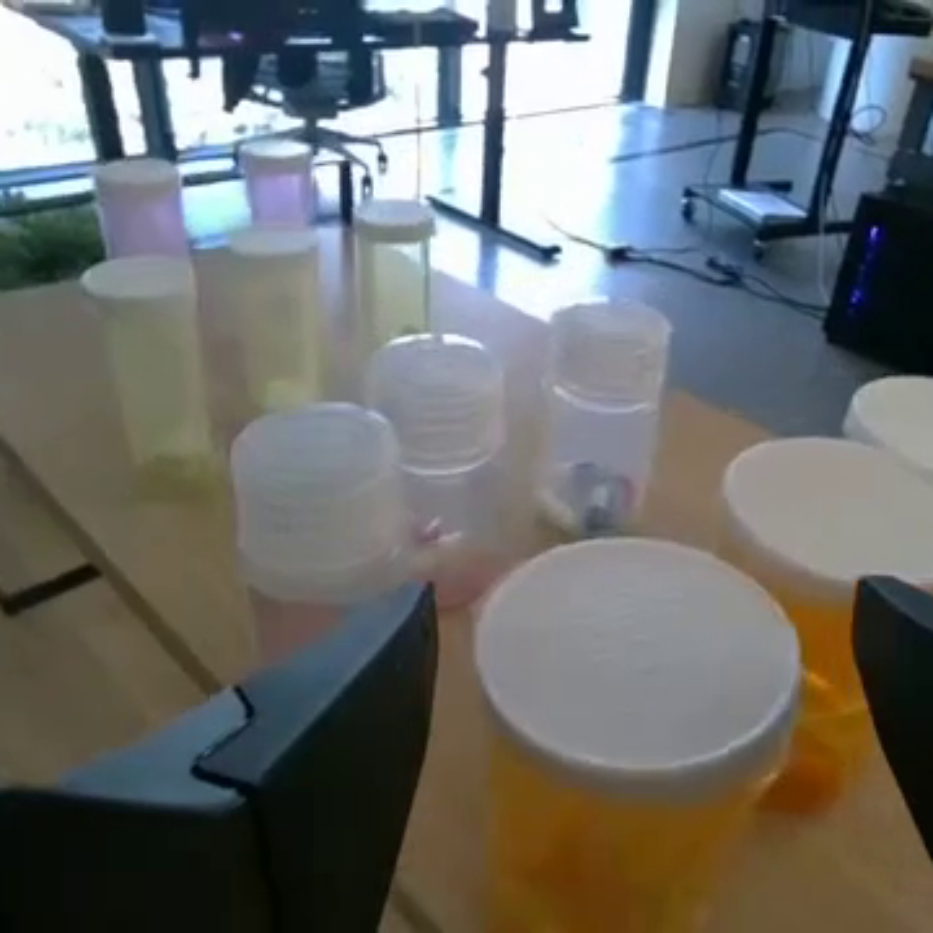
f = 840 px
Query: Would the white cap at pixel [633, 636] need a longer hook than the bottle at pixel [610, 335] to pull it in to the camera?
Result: no
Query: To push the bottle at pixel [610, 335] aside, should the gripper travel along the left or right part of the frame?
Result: right
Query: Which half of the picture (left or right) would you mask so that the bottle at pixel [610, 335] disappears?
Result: right
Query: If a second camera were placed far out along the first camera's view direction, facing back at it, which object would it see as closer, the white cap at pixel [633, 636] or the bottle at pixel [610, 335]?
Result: the bottle
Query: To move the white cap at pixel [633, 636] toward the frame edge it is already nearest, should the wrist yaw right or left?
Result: left
